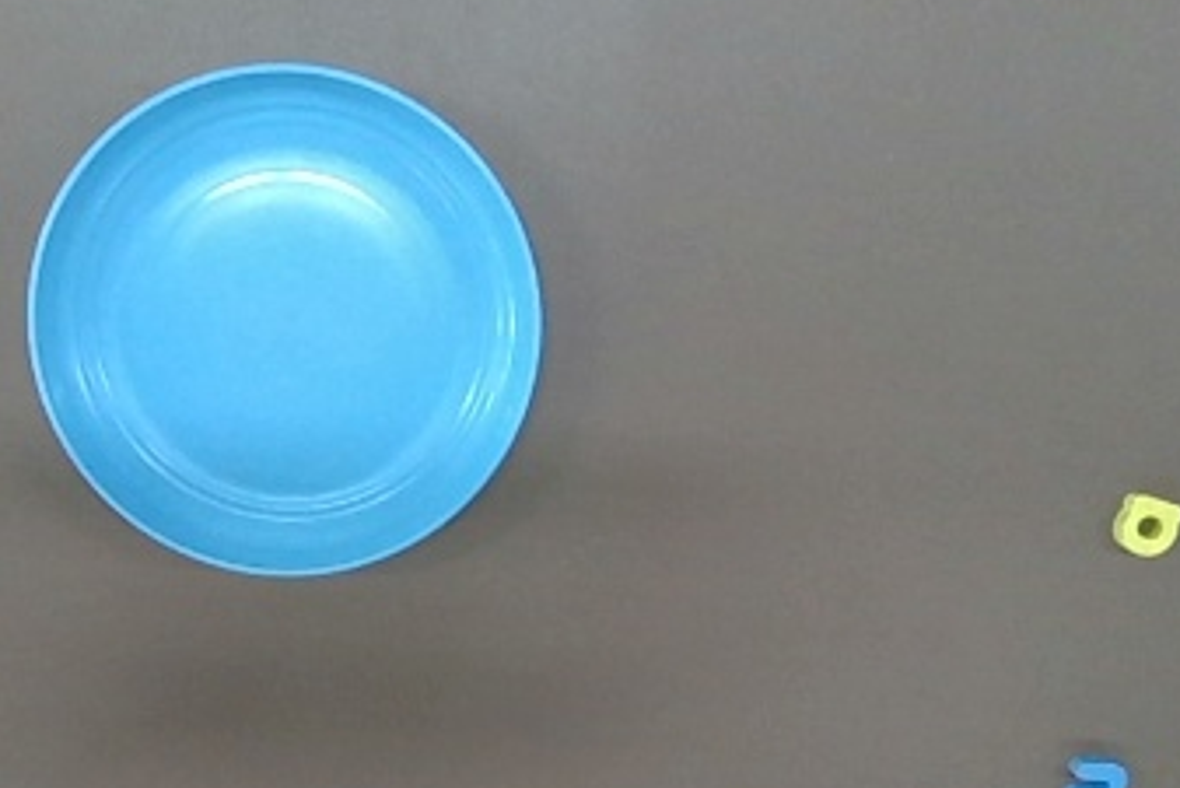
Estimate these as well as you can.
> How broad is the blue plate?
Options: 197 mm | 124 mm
197 mm
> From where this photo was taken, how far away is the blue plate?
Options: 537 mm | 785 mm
537 mm
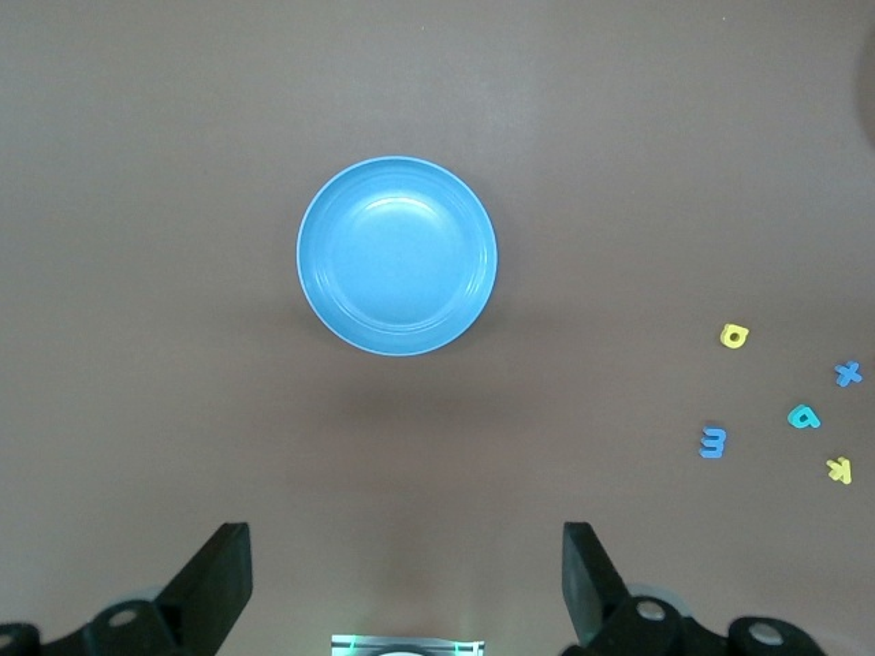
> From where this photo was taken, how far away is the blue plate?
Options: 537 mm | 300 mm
537 mm
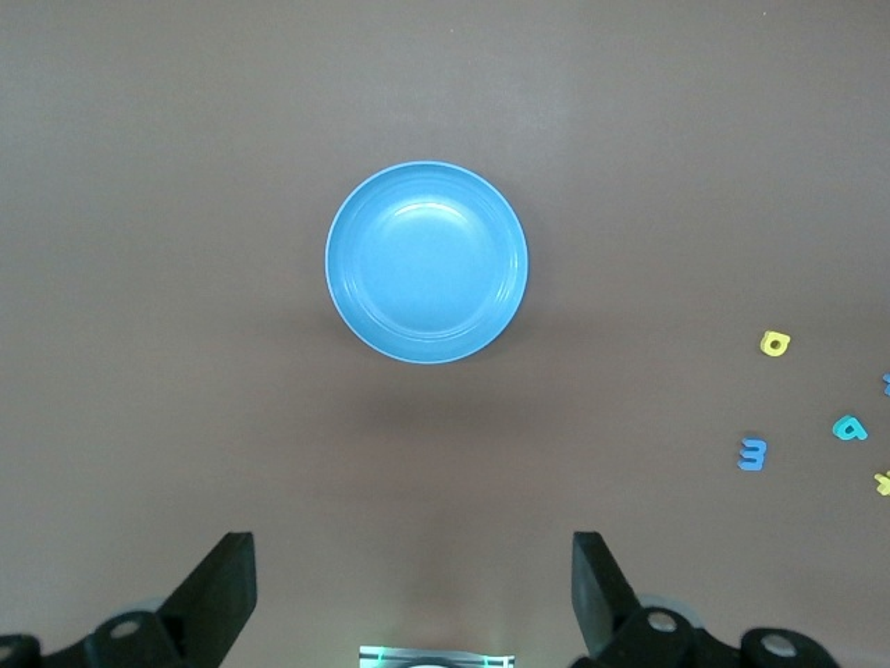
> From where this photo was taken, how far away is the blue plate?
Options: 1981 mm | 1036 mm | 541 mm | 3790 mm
541 mm
